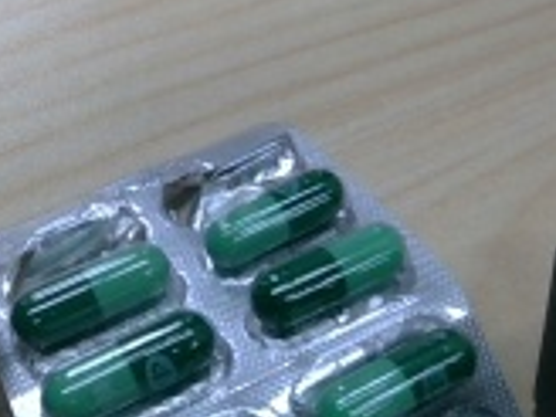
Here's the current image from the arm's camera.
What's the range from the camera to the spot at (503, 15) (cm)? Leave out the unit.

14.7

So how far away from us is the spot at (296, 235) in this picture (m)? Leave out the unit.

0.088

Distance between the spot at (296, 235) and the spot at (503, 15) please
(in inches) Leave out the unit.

3.2

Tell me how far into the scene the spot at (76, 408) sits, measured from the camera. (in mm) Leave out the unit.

83

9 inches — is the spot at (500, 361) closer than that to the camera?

Yep

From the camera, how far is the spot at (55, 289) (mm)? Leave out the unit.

80

